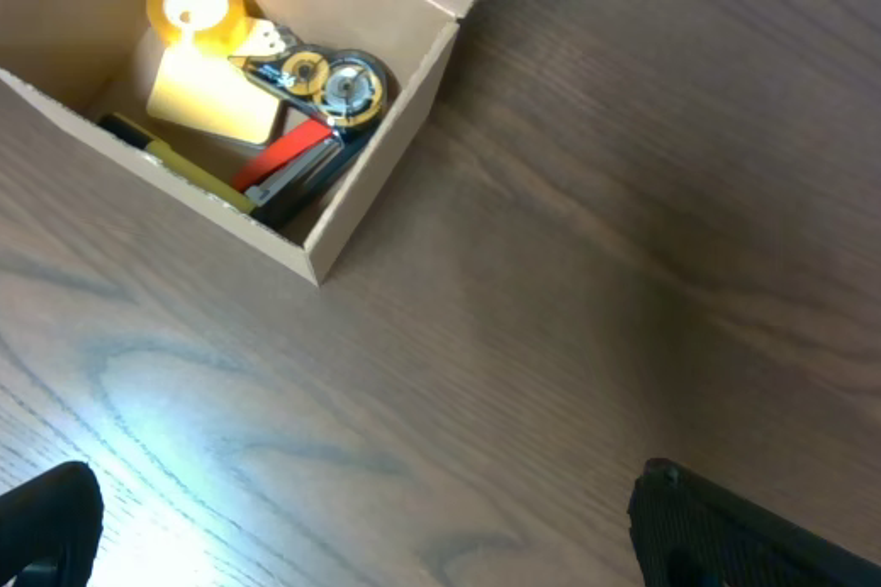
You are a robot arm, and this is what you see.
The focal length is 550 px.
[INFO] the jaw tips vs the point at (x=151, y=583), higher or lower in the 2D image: higher
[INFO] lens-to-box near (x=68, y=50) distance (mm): 301
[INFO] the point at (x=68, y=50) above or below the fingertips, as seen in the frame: above
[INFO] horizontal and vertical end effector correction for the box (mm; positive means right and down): [-162, -73]
